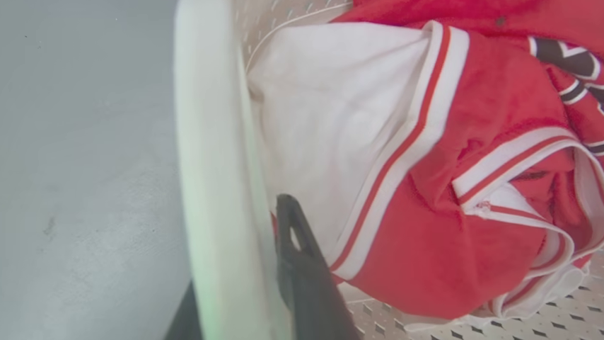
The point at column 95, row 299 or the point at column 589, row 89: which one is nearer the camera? point at column 589, row 89
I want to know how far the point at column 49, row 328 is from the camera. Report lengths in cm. 31.9
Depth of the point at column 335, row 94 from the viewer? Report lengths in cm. 18.8
